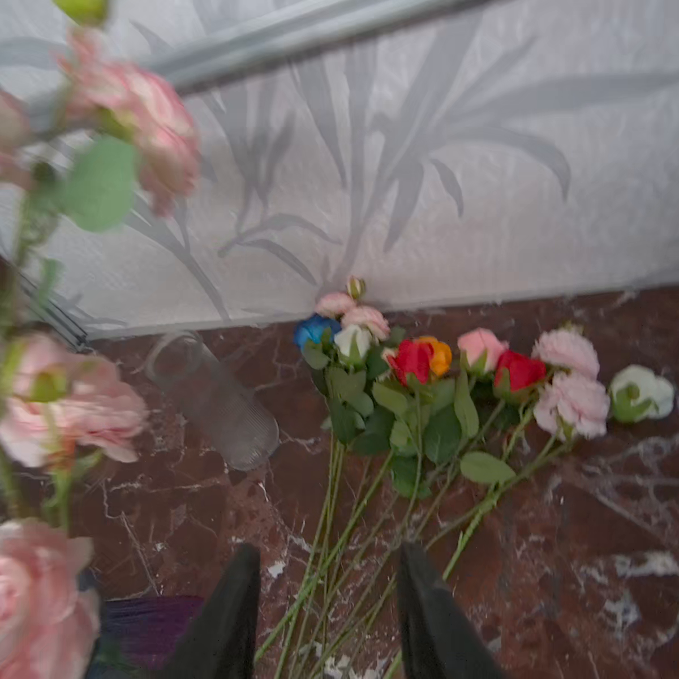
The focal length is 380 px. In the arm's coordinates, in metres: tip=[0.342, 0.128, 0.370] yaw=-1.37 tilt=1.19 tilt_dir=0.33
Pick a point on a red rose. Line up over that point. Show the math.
Red rose: at (524, 369)
Going straight down, the gripper lands at: (437, 654)
Gap right in the image ≈ 0.154 m
Gap up in the image ≈ 0.247 m
Image right, in the arm's axes = (cos(yaw), sin(yaw)) = (cos(-1.37), sin(-1.37)) = (0.199, -0.980)
Image up, in the arm's axes = (-sin(yaw), cos(yaw)) = (0.980, 0.199)
Move = gap right · image right + gap up · image up = 0.154 · (0.199, -0.980) + 0.247 · (0.980, 0.199) = (0.273, -0.102) m
Target = tip + move = (0.342, 0.128) + (0.273, -0.102) = (0.615, 0.026) m
Distance to move = √(0.273² + (-0.102)²) = 0.291 m
Already lined up (within 0.02 m)? 0.291 ≥ 0.02, so no
